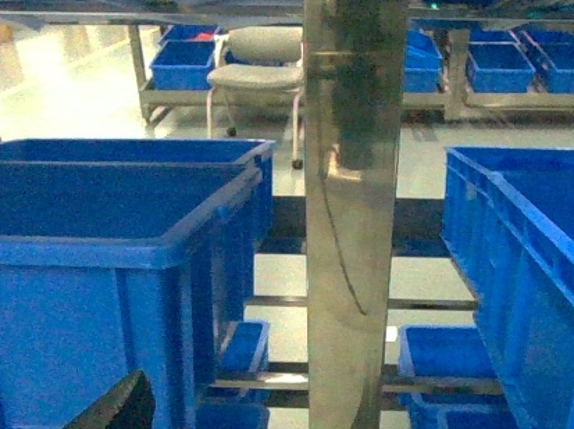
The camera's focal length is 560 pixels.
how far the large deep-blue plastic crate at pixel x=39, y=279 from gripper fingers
The fingertips are 13.1 inches from the large deep-blue plastic crate at pixel x=39, y=279.
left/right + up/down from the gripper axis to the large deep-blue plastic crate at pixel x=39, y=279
To line the gripper up with the large deep-blue plastic crate at pixel x=39, y=279 in its own frame, it should move 8.0 inches to the left and 4.8 inches down.
